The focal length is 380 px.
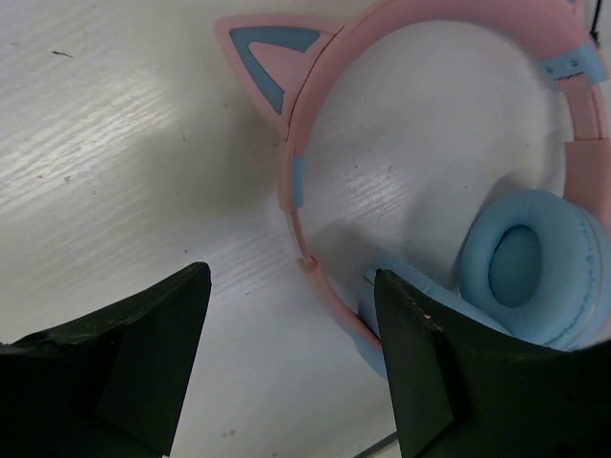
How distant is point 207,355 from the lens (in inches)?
8.50

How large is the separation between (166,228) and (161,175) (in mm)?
27

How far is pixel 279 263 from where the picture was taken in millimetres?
209

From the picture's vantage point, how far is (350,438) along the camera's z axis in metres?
0.270

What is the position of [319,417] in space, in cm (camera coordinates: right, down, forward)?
(0.9, 12.7, 25.5)

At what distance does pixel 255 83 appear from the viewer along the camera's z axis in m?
0.153

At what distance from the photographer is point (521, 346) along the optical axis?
74 mm

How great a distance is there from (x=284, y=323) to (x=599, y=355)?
0.192 meters

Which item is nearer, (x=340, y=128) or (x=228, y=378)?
(x=340, y=128)

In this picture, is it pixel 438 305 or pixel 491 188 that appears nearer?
pixel 438 305

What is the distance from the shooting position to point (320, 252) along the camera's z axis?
21.3 cm

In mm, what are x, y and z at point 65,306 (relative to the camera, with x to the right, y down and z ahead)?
(-120, 37, 185)

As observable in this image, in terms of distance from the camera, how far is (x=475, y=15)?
0.596ft

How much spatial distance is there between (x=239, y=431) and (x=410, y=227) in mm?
170

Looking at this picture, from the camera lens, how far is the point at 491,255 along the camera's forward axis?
0.220m

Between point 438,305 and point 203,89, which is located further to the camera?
point 203,89

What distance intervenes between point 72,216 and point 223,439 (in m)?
0.166
